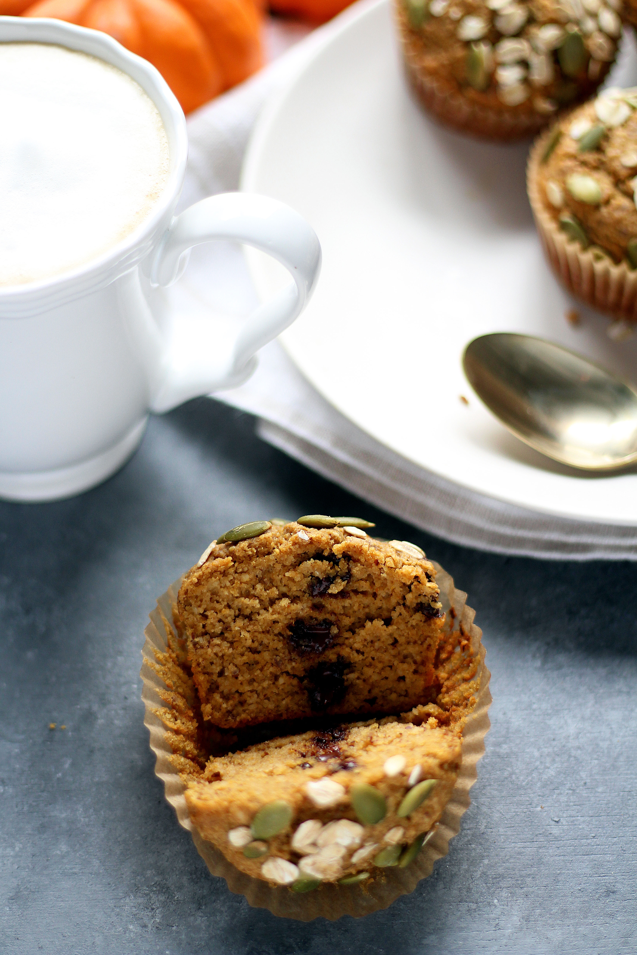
Question: The brown paper muffin liner located at (189,762): how wide? Tell me briefly.
Answer: Approximately 3.3 in.

Question: Before I do anything, I need to know how wide the mug handle located at (267,316) is. Answer in a sentence.
Answer: It measures about 1.6 in.

Question: I'd like the real length of the seed-topped muffin located at (327,801), please. Answer in a sentence.
Answer: That's around 2.5 in.

Question: how long is the thing, the mug handle located at (267,316)
Tell me briefly.
Answer: Estimated 2.3 in.

Question: In the actual world, the mug handle located at (267,316) is how far from the seed-topped muffin located at (327,801)? Tell me briefly.
Answer: Just about 5.2 in.

